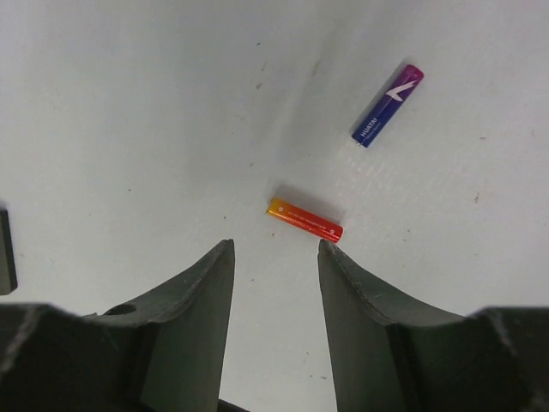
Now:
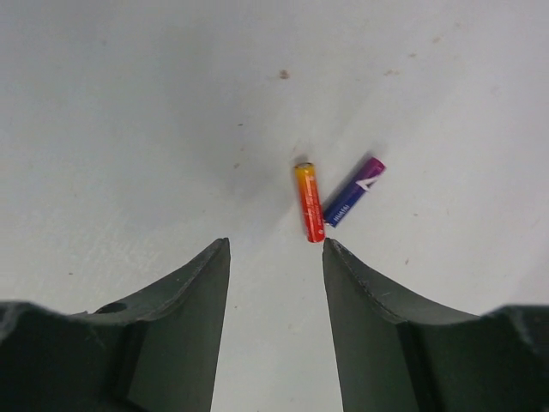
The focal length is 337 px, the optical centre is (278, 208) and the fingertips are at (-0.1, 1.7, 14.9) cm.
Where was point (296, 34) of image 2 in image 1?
out of view
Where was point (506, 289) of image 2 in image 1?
out of view
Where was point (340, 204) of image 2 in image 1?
[369, 120]
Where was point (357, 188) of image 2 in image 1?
[389, 101]
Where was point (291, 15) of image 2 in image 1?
out of view
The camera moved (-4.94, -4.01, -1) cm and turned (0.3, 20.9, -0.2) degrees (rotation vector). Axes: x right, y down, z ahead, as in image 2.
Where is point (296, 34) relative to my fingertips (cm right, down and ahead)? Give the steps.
Same point in image 1: out of view, so can't triangulate
Estimated depth ≈ 14.9 cm
Right of the camera = (x - centre x) · depth / focal length = (296 - 278) · 14.9 / 337 = 0.8 cm
Down from the camera = (y - centre y) · depth / focal length = (34 - 208) · 14.9 / 337 = -7.7 cm
Offset = (right, down, depth) - fingertips = (0.8, -7.7, 14.9) - (-0.1, 1.7, 14.9) = (0.9, -9.4, 0.0) cm
Between the fingers? no
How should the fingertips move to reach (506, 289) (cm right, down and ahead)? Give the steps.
Same point in image 1: out of view, so can't triangulate
Estimated depth ≈ 26.4 cm
Right of the camera ≈ 18.2 cm
Down from the camera ≈ 6.5 cm
Offset = (right, down, depth) - fingertips = (18.2, 6.5, 26.4) - (-0.1, 1.7, 14.9) = (18.3, 4.8, 11.5) cm
Between the fingers? no
